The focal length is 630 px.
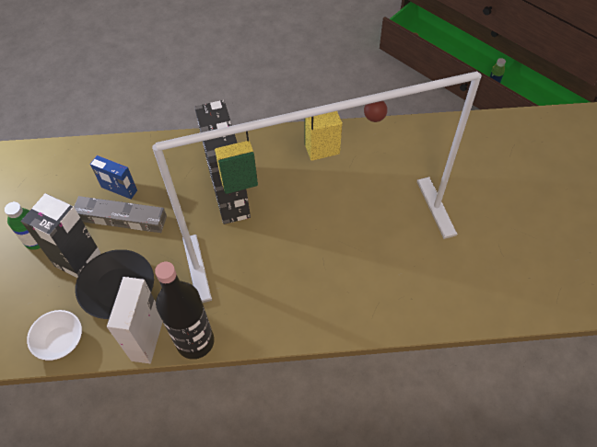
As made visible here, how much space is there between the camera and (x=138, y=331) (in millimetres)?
1126

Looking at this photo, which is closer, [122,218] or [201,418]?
[122,218]

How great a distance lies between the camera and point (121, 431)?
1.76 m

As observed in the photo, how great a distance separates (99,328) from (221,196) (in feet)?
1.18

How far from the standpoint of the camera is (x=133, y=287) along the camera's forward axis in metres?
1.11

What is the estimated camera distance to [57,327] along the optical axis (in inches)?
49.57

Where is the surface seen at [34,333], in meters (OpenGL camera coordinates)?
(-0.515, -0.215, -1.234)

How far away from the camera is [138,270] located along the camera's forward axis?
1319 millimetres

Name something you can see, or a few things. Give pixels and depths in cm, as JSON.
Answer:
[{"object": "box", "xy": [121, 214], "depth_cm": 136.3}, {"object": "sponge", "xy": [322, 135], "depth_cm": 106.9}, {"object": "plate", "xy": [108, 279], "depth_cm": 131.5}, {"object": "ball", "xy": [376, 111], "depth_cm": 103.5}]

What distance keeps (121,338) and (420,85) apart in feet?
2.23

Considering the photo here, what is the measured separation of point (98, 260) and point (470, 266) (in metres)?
0.78

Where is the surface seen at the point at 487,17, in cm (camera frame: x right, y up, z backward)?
(62.7, 68.4, -206.8)

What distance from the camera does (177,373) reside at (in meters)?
1.84

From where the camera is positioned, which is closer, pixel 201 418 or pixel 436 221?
pixel 436 221

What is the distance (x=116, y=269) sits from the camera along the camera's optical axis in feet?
4.35

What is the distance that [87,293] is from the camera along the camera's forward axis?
1.29m

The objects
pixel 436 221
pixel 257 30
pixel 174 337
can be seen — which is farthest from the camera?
pixel 257 30

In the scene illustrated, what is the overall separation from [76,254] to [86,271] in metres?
0.05
